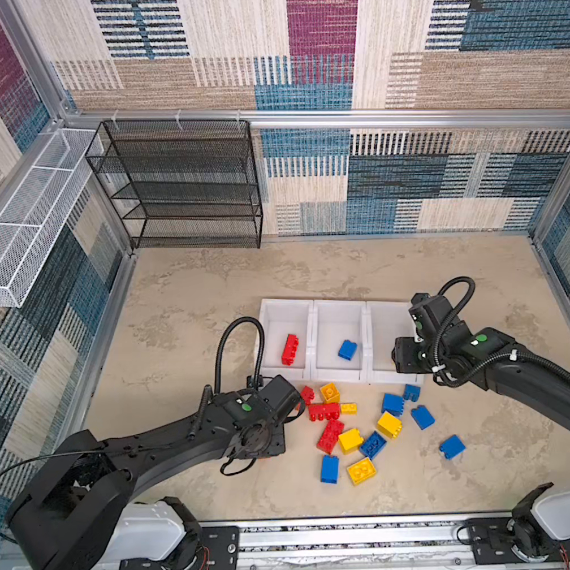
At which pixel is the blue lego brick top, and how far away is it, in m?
(411, 393), 0.907 m
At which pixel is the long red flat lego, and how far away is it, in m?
(319, 411), 0.878 m
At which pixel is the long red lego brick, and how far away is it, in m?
(291, 341), 0.993 m
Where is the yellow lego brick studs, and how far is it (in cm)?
(331, 394), 89.4 cm
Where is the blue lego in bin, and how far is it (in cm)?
(348, 349), 99.6 cm
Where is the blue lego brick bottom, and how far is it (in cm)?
(374, 443), 85.4 cm
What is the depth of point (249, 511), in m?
0.791
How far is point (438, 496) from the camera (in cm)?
80.6
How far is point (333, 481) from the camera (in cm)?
80.7
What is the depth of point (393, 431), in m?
0.852
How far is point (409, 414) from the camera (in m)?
0.899
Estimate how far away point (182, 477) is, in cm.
82.9
